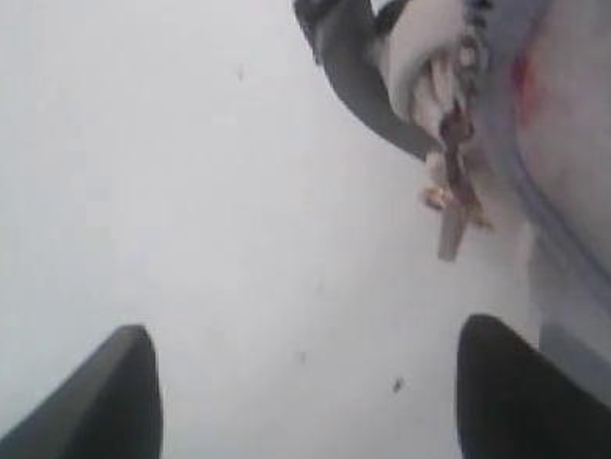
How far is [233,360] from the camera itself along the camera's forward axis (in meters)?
0.29

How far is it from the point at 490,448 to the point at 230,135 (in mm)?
221

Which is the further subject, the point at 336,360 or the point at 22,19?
the point at 22,19

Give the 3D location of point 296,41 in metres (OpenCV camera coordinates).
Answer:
(-0.004, -0.073, 0.297)

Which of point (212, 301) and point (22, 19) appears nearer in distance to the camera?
point (212, 301)

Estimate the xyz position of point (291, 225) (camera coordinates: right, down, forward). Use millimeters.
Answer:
(-5, -1, 287)

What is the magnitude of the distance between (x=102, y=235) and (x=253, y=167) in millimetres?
76

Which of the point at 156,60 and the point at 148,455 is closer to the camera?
the point at 148,455

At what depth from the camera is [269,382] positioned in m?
0.28

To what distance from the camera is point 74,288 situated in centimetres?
32.7

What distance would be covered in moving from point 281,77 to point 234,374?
4.49 inches

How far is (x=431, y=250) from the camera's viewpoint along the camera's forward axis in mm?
262

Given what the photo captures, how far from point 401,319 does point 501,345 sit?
155mm

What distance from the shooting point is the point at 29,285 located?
33.8cm

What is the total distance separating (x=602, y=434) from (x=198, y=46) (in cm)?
26.4

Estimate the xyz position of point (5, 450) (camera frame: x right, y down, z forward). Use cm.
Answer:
(-3.3, 2.4, 8.7)

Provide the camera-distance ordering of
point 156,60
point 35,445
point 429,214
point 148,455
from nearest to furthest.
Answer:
point 35,445, point 148,455, point 429,214, point 156,60

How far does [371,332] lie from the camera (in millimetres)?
267

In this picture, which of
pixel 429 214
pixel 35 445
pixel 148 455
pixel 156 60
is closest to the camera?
pixel 35 445

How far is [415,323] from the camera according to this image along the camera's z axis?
26.1 centimetres

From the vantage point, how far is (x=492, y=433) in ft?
0.33

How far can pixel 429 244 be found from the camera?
0.26 meters

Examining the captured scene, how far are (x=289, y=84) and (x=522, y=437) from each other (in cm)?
22.4
